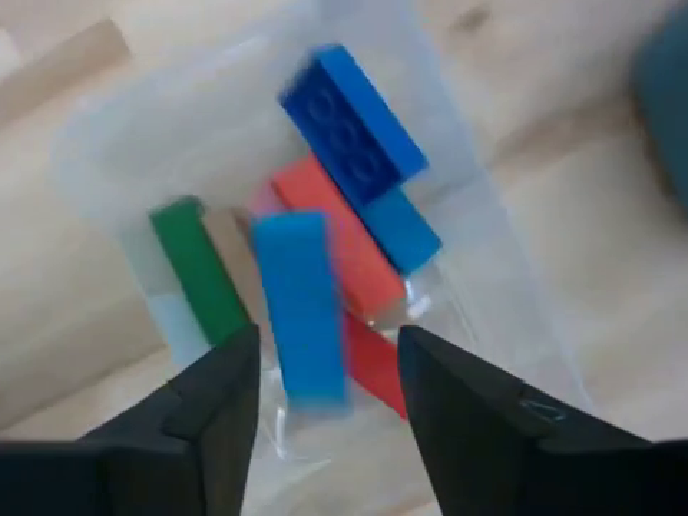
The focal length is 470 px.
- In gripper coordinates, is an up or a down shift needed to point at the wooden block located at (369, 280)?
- Down
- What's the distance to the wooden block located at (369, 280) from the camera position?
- About 213 mm
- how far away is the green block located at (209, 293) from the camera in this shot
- About 225 mm
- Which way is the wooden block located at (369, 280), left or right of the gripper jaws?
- Right
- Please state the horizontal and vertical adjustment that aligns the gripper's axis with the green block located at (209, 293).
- 49 mm to the left and 35 mm down
